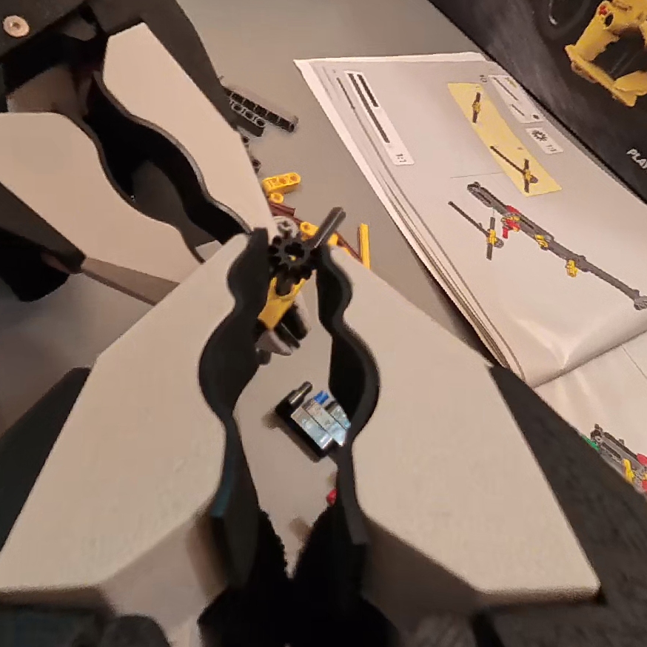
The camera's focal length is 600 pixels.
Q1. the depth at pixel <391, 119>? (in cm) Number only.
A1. 41.6

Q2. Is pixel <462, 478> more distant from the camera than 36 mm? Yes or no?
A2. yes

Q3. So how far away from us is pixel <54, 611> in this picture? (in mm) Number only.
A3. 62

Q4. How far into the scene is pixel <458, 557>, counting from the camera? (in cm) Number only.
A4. 6.8

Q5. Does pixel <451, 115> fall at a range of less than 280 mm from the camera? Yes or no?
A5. no

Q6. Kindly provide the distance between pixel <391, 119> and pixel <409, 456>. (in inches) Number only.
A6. 14.7

